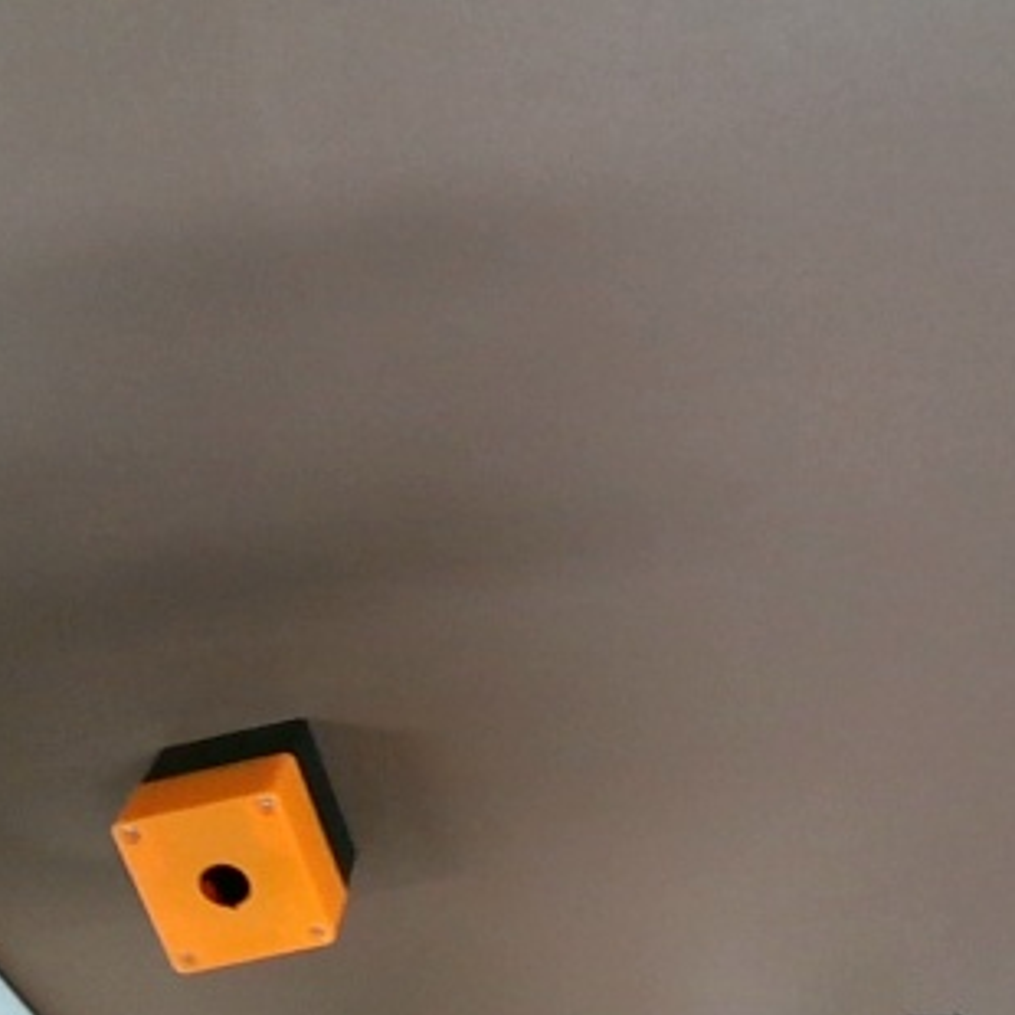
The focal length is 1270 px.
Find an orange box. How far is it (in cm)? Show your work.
Pixel: (234, 843)
Edge pixels: (211, 741), (259, 959)
Apparent size = √((259 - 211)² + (959 - 741)²) = 223 px
Actual size ≈ 9.6 cm
Distance = focal length × actual size / apparent size = 1270 × 9.6 / 223 = 54.7 cm
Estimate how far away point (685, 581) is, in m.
0.54
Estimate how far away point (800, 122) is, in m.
0.47
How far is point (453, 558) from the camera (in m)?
0.54
